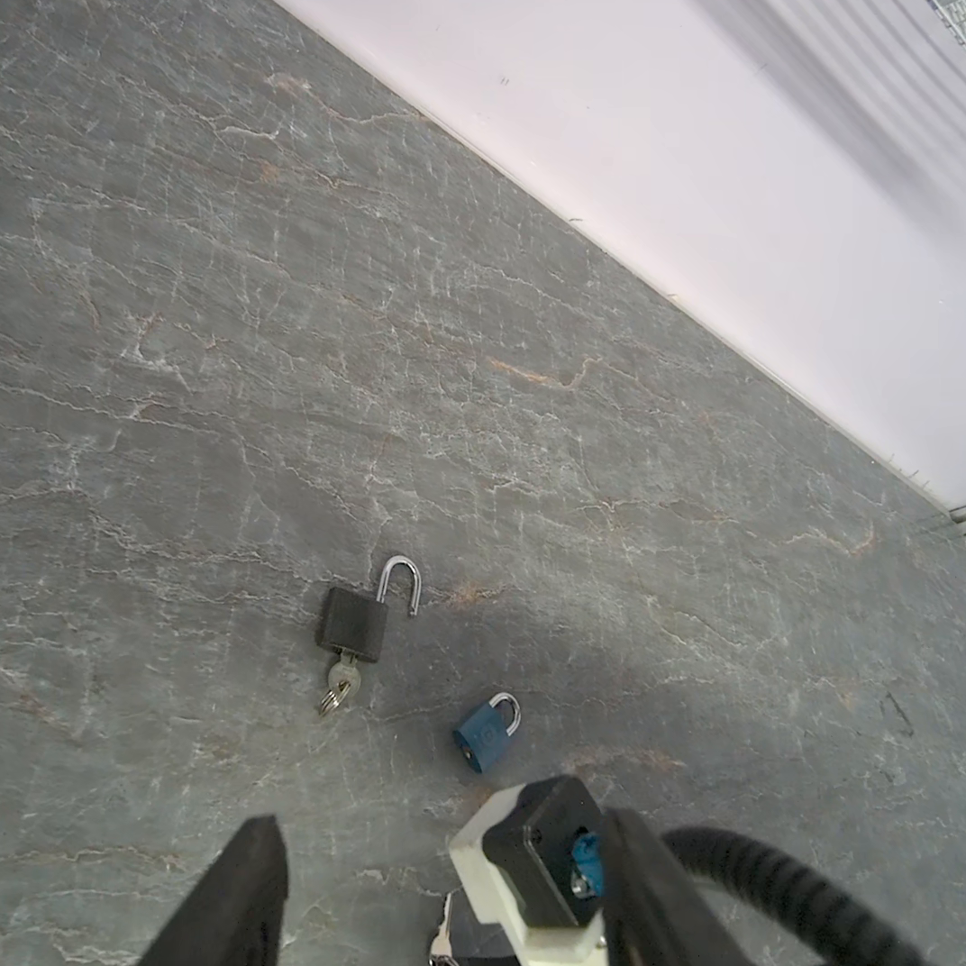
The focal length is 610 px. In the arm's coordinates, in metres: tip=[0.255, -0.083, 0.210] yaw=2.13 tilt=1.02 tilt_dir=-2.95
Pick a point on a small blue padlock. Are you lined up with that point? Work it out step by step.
Small blue padlock: pixel (483, 733)
Spot straight below the gripper: (175, 840)
Error right in the image ≈ 0.144 m
Error up in the image ≈ 0.045 m
Image right, in the arm's axes = (cos(yaw), sin(yaw)) = (cos(2.13), sin(2.13)) = (-0.531, 0.848)
Image up, in the arm's axes = (-sin(yaw), cos(yaw)) = (-0.848, -0.531)
Move = error right × image right + error up × image up = 0.144 × (-0.531, 0.848) + 0.045 × (-0.848, -0.531) = (-0.115, 0.098) m
New position = tip + move = (0.255, -0.083) + (-0.115, 0.098) = (0.140, 0.015) m
Length of the move = √((-0.115)² + 0.098²) = 0.151 m
Lined up (within 0.02 m)? 0.151 ≥ 0.02, so no
